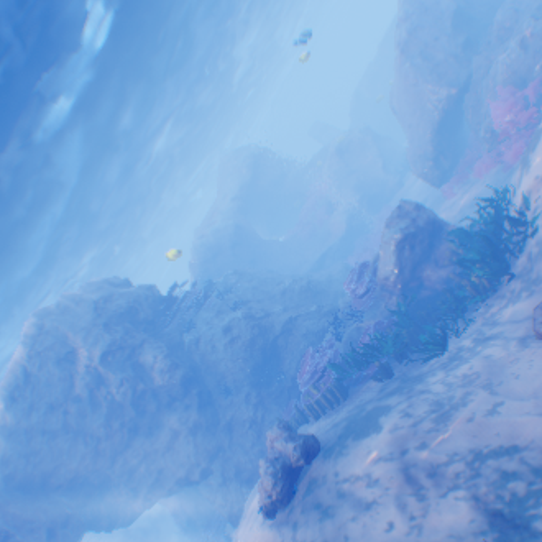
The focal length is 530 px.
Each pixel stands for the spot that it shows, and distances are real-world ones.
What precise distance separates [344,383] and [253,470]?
4.86 metres

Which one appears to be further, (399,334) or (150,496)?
(150,496)

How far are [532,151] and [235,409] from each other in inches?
438

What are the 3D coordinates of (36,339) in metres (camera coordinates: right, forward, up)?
(-7.05, 16.09, -2.16)

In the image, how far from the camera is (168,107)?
92.9ft

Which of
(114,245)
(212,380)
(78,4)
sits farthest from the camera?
(114,245)

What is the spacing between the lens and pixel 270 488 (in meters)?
10.2

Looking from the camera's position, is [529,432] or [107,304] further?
[107,304]

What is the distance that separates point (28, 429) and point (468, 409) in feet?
41.5

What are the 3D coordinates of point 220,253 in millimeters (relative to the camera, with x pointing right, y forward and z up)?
(-2631, 28767, 732)

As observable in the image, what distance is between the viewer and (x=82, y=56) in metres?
16.9

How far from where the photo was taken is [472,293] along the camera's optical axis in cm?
1199

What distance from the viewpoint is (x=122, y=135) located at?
79.5ft

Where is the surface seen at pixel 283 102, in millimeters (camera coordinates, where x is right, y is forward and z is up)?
(2100, 83771, 24770)

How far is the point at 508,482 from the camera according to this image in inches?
270

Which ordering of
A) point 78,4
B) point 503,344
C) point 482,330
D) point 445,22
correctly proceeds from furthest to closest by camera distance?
point 445,22 → point 78,4 → point 482,330 → point 503,344

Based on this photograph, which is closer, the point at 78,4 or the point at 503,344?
the point at 503,344

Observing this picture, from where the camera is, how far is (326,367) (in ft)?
45.7

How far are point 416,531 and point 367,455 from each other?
208 centimetres

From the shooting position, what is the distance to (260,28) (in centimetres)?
3786

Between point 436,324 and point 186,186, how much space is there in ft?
120

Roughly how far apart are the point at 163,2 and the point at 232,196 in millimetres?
14122

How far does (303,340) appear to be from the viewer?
17441 millimetres
